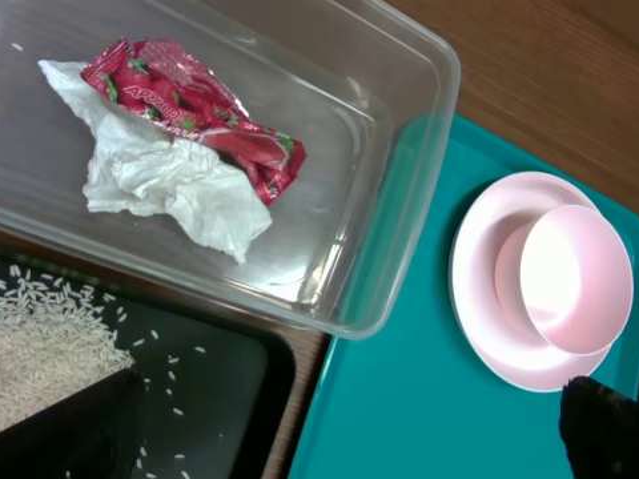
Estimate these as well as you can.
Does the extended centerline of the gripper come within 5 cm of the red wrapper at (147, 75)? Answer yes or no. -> No.
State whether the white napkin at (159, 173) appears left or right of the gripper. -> Left.
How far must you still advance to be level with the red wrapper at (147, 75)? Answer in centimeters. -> 19.8 cm.
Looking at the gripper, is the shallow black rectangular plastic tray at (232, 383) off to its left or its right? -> Left.
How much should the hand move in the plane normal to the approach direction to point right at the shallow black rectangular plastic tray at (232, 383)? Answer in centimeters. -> 8.3 cm to the left / 14.3 cm down.
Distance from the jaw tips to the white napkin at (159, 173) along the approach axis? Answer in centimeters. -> 17.7 cm.
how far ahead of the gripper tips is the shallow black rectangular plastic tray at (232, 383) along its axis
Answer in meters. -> 0.149 m.
